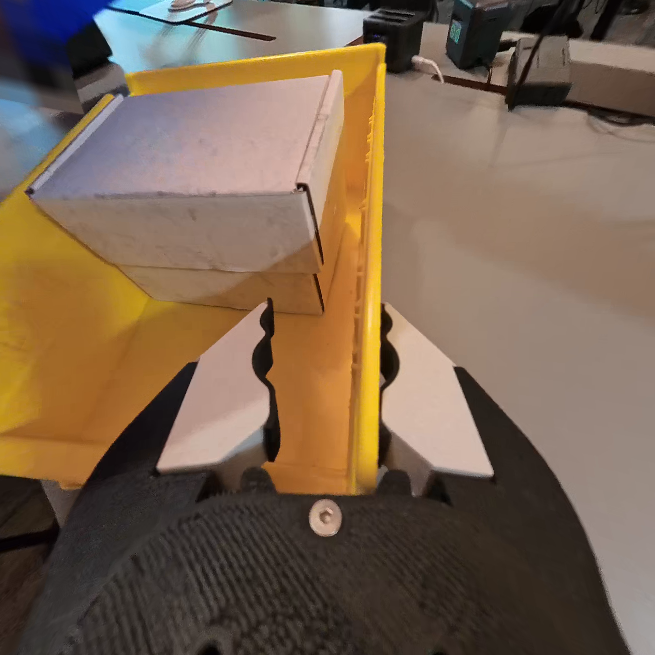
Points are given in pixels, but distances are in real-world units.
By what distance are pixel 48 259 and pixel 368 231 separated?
196 mm

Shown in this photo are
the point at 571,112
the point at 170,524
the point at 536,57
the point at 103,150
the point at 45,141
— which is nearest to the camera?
the point at 170,524

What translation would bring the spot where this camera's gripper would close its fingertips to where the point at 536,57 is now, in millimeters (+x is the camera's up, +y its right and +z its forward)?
(308, 250, 175)

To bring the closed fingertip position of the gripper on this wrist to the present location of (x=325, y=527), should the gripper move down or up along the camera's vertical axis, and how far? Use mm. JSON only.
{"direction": "down", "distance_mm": 53}

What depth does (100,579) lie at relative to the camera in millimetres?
45

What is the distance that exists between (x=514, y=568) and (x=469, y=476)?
18 mm

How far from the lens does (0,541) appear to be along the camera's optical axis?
59.0cm

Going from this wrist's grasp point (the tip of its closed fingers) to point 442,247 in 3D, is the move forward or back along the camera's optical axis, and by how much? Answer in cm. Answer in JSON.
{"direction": "forward", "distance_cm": 8.1}

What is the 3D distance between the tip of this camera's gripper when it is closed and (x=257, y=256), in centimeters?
4.9

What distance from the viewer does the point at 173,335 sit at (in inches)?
8.45

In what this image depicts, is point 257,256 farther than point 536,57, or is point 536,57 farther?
point 536,57

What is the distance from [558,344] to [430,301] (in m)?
0.09

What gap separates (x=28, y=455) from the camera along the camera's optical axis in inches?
5.22

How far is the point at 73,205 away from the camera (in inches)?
5.87

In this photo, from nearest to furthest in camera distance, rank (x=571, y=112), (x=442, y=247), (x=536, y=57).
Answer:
(x=442, y=247)
(x=571, y=112)
(x=536, y=57)

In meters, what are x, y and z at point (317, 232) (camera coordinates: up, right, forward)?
(0.050, -0.005, 0.143)

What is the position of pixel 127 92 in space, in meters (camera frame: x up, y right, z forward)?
(0.411, -0.350, 0.480)

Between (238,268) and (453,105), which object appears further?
(453,105)

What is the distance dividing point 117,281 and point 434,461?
24.3 cm

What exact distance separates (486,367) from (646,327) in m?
0.11

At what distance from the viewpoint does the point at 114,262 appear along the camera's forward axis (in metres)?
0.19

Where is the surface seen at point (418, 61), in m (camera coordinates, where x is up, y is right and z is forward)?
(0.370, 0.126, 0.382)

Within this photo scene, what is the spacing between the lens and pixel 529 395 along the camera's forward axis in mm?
169

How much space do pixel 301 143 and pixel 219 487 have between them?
0.15 metres

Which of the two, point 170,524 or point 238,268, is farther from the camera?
point 238,268

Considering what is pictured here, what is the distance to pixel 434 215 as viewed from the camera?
252 mm

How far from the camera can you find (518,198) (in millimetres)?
250
